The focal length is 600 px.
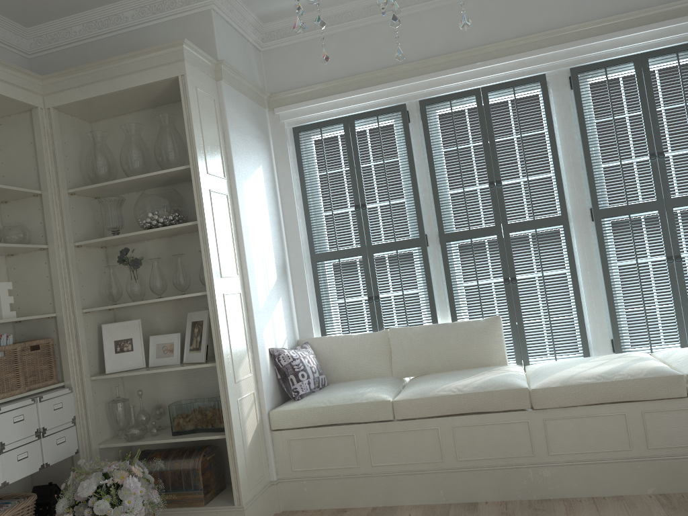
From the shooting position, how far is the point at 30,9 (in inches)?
149

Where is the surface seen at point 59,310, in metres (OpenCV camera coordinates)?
(-1.68, 0.31, 3.52)

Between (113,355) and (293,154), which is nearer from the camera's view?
(113,355)

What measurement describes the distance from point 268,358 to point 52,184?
169 cm

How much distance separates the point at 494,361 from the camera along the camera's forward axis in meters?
3.94

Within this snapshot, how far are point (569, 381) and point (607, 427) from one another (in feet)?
1.00

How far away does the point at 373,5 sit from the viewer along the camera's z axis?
4309 millimetres

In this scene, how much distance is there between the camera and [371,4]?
430 centimetres

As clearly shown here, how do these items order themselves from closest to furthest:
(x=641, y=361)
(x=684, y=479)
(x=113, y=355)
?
(x=684, y=479) < (x=641, y=361) < (x=113, y=355)

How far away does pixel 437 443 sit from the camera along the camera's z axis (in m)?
3.44

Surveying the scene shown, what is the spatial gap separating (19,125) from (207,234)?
1.41 metres

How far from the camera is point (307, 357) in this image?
4023 mm

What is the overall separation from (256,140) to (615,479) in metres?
3.05

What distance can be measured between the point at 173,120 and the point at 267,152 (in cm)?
88

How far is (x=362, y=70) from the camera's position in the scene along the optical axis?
14.3 ft

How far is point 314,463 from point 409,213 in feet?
6.02

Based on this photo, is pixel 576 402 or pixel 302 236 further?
pixel 302 236

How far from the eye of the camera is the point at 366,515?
3.41 meters

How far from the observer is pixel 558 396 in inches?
128

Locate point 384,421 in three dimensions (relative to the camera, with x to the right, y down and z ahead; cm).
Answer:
(24, 97, 353)

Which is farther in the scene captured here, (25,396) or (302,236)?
(302,236)

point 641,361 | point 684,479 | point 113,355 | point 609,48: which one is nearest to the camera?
point 684,479

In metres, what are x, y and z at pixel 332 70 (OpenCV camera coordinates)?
(-0.09, -1.38, 4.41)
